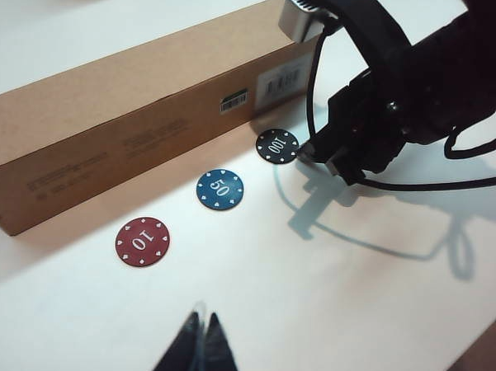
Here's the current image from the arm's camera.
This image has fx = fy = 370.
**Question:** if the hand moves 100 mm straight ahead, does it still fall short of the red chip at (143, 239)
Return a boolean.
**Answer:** True

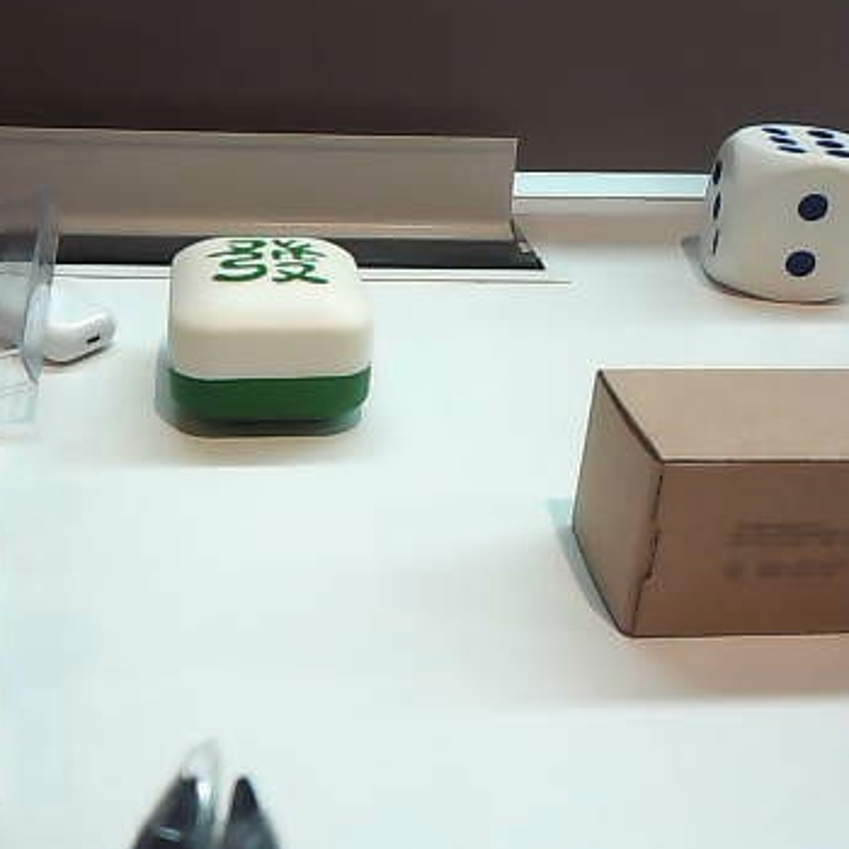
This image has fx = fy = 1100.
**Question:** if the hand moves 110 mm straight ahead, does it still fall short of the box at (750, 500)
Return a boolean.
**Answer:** True

